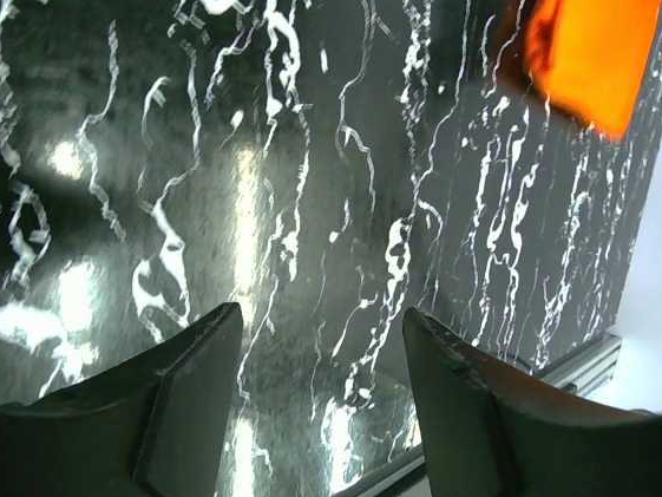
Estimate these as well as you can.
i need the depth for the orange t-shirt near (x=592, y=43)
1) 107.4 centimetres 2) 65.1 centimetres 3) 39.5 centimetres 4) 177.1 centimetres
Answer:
3
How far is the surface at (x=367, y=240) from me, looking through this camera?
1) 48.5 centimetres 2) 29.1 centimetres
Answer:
2
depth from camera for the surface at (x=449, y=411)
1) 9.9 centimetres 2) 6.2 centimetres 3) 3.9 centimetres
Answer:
1
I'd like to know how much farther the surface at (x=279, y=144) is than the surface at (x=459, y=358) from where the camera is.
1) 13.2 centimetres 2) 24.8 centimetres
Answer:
1
